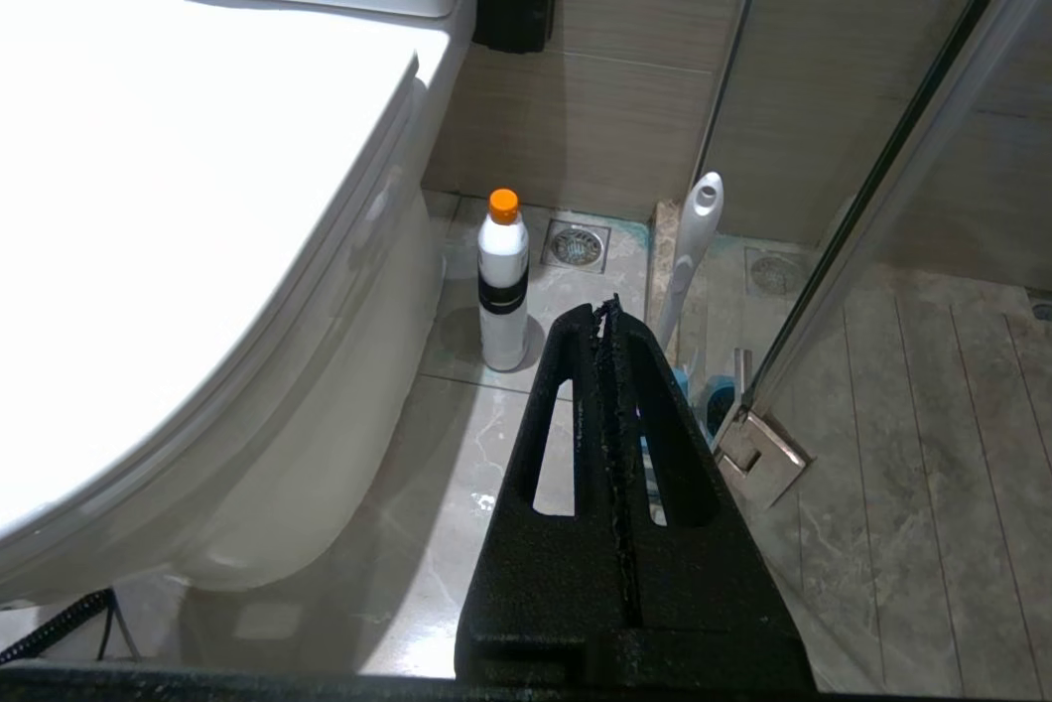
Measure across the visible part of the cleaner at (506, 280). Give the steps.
True size ≈ 5.7 cm
Edge pixels: (478, 280), (527, 280)
Size in the image = 527 - 478 = 49 px
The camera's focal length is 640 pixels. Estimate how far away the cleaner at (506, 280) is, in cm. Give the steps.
Depth = focal length * true size / size in the image = 640 * 5.7 / 49 = 74.4 cm
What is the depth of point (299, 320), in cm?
44.1
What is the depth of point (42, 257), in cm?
38.6
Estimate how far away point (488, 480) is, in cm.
79.5
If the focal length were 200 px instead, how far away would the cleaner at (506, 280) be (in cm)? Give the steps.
Depth = focal length * true size / size in the image = 200 * 5.7 / 49 = 23.3 cm
